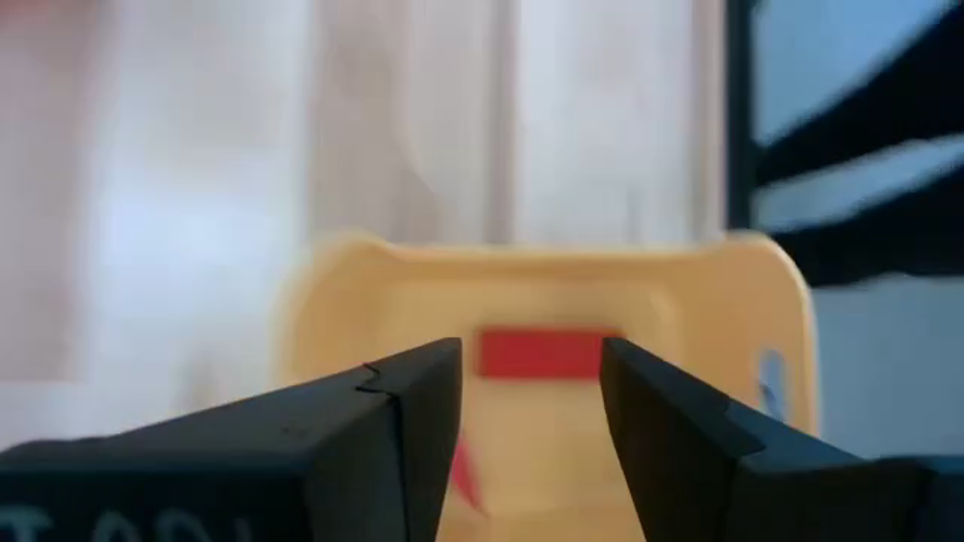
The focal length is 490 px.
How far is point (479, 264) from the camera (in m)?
0.238
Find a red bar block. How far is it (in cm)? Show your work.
Position in the image: (523, 353)
Opposite edges: (549, 328), (549, 378)
Span in the image = 378 - 328 = 50 px
Physical span ≈ 2.6 cm
Depth = focal length * physical span / span in the image = 490 * 2.6 / 50 = 25.5 cm
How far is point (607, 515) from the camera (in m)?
0.235
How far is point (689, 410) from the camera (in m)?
0.070
